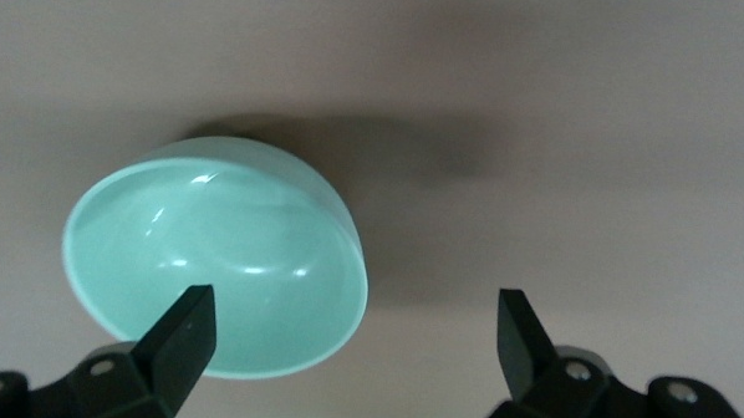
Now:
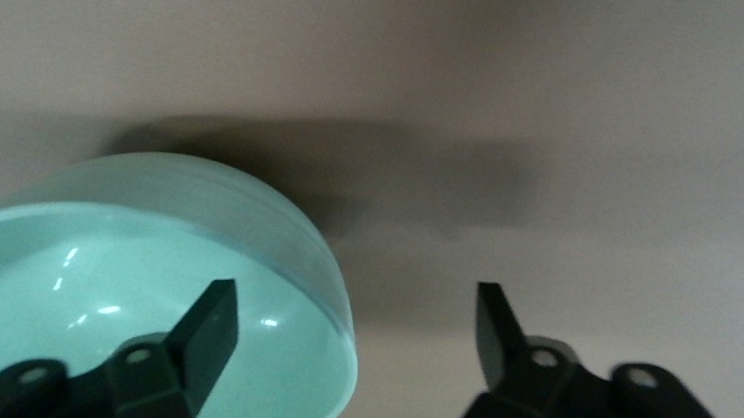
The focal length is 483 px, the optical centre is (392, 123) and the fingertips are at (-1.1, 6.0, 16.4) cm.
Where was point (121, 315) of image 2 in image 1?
[187, 264]
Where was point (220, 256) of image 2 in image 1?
[260, 224]
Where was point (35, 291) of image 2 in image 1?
[130, 239]
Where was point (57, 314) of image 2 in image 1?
[146, 258]
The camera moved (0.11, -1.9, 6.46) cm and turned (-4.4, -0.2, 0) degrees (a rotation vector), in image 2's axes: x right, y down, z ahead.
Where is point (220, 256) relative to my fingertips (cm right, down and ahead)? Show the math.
Same point in image 1: (260, 224)
Lens distortion: small
Without the rotation = (260, 224) rotated by (4.4, 0.2, 0) degrees = (264, 186)
Disparity in y = 186 - 256 = -70 px
Pixels from centre = 186 - 123 = 63 px
Depth = (focal length · move down - pixels from centre · move ahead) / disparity = (483 · (-1.9) - 63 · 6.46) / (-70) = (-917.7 - 406.98) / (-70) = -1324.68 / (-70) = 18.9 cm
Right of the camera = (x - centre x) · depth / focal length = (220 - 392) · 18.9 / 483 = -6.7 cm
Down from the camera = (y - centre y) · depth / focal length = (256 - 123) · 18.9 / 483 = 5.2 cm
Offset = (right, down, depth) - fingertips = (-6.7, 5.2, 18.9) - (-1.1, 6.0, 16.4) = (-5.6, -0.8, 2.5) cm
Between the fingers? no
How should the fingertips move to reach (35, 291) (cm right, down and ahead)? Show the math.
Same point in image 1: (130, 239)
Lens distortion: small
Without the rotation = (130, 239) rotated by (4.4, 0.2, 0) degrees = (136, 200)
Disparity in x = 136 - 35 = 101 px
Pixels from centre = 136 - 392 = -256 px
Depth = (focal length · move right - pixels from centre · move ahead) / disparity = (483 · 0.11 - (-256) · 6.46) / 101 = (53.13 - (-1653.76)) / 101 = 1706.89 / 101 = 16.9 cm
Right of the camera ≈ -12.7 cm
Down from the camera ≈ 5.9 cm
Offset = (right, down, depth) - fingertips = (-12.7, 5.9, 16.9) - (-1.1, 6.0, 16.4) = (-11.6, -0.1, 0.5) cm
Between the fingers? no
